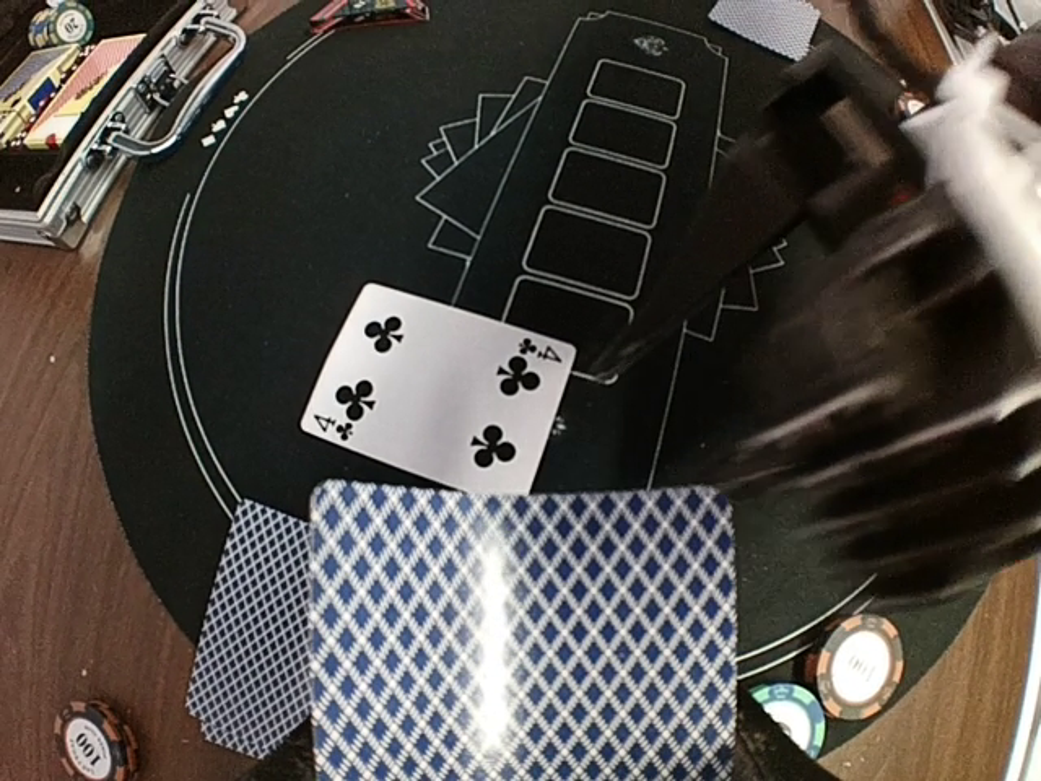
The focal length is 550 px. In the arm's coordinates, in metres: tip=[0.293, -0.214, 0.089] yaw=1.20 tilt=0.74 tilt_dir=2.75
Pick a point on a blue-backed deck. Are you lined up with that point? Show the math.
Blue-backed deck: pixel (521, 637)
Spot straight below the gripper: (541, 690)
Error right in the picture ≈ -0.004 m
Error up in the picture ≈ 0.015 m
Picture right, in the arm's axes = (cos(yaw), sin(yaw)) = (cos(1.20), sin(1.20)) = (0.362, 0.932)
Picture up, in the arm's axes = (-sin(yaw), cos(yaw)) = (-0.932, 0.362)
Move = error right × picture right + error up × picture up = -0.004 × (0.362, 0.932) + 0.015 × (-0.932, 0.362) = (-0.015, 0.002) m
Goal = tip + move = (0.293, -0.214) + (-0.015, 0.002) = (0.278, -0.212) m
Distance to move = √((-0.015)² + 0.002²) = 0.015 m
Lined up (within 0.02 m)? 0.015 < 0.02, so yes
